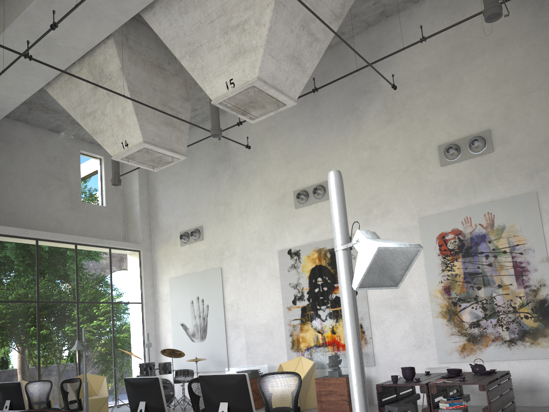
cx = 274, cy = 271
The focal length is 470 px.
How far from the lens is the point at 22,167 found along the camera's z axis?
1369cm

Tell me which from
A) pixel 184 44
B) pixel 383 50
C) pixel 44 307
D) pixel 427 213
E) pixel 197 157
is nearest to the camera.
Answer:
pixel 184 44

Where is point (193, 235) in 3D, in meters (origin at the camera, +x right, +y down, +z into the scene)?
(-2.50, -1.12, 14.52)

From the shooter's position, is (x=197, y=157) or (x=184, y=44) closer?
(x=184, y=44)

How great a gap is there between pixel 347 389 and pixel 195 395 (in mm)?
4046

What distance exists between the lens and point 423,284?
983cm

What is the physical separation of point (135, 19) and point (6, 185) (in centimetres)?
633

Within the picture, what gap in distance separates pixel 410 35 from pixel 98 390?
37.8 ft

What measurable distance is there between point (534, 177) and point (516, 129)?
1.02 meters

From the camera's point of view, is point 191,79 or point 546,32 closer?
point 546,32

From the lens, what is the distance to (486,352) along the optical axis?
8.99 metres

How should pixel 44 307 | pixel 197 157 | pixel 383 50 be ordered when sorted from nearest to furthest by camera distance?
pixel 383 50 < pixel 197 157 < pixel 44 307

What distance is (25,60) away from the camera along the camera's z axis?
9.88m

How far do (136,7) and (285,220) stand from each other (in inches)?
224

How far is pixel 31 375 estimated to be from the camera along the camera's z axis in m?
26.7

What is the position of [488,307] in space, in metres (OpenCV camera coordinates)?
(4.09, 0.68, 9.02)

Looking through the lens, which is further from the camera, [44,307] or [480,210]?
[44,307]

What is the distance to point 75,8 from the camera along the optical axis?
23.5 feet

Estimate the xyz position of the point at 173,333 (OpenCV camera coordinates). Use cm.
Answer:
(-321, 198, 1504)

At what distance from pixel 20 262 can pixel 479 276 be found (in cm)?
2881

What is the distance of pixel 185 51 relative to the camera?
8.63 m

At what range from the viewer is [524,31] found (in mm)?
8956

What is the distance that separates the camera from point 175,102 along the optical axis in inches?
416
